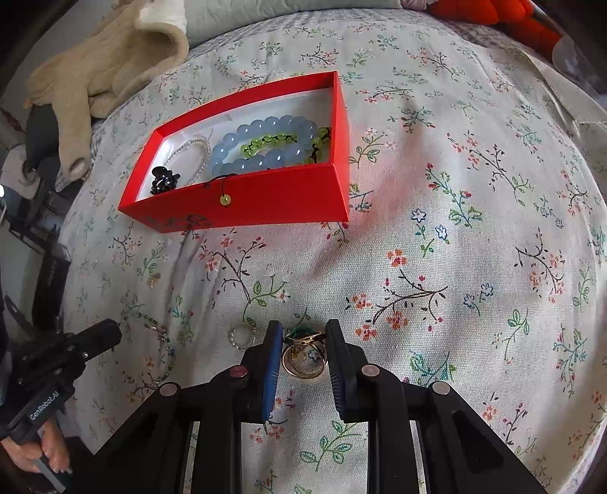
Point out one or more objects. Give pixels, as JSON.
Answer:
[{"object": "blue bead bracelet", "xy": [261, 146]}, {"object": "gold ring", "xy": [305, 355]}, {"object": "small silver ring", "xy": [238, 338]}]

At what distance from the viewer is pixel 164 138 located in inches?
6.82

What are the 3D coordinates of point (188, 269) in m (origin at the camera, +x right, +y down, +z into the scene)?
(-0.090, 0.001, 0.166)

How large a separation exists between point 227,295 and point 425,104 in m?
0.23

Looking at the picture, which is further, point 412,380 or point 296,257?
point 296,257

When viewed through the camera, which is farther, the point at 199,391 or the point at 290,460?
the point at 290,460

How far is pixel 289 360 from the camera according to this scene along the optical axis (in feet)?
0.42

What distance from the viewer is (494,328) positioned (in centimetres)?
9.9

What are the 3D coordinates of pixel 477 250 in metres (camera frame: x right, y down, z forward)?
(0.107, -0.010, 0.117)

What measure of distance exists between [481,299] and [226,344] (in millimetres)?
160

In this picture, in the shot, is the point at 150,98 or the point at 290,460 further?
the point at 150,98

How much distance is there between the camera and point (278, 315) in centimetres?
13.7

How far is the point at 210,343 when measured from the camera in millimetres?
140

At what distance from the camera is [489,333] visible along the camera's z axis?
0.326 ft

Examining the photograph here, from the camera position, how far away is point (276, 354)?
0.09 metres

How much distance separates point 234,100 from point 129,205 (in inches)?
4.53

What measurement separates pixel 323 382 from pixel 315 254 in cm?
7.6

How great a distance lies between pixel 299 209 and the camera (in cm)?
13.5
